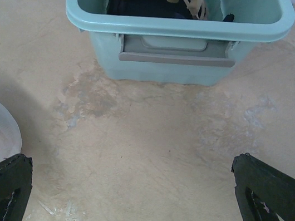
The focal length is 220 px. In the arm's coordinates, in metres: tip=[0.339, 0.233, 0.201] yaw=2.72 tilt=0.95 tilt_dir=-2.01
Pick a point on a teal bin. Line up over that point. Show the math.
Teal bin: at (180, 27)
Going straight down, the gripper lands at: (128, 193)
Error right in the image ≈ 0.043 m
Error up in the image ≈ 0.124 m
Image right, in the arm's axes = (cos(yaw), sin(yaw)) = (cos(2.72), sin(2.72)) = (-0.912, 0.409)
Image up, in the arm's axes = (-sin(yaw), cos(yaw)) = (-0.409, -0.912)
Move = error right × image right + error up × image up = 0.043 × (-0.912, 0.409) + 0.124 × (-0.409, -0.912) = (-0.090, -0.096) m
New position = tip + move = (0.339, 0.233) + (-0.090, -0.096) = (0.249, 0.137) m
Length of the move = √((-0.090)² + (-0.096)²) = 0.132 m
Lined up already (within 0.02 m)? 0.132 ≥ 0.02, so no
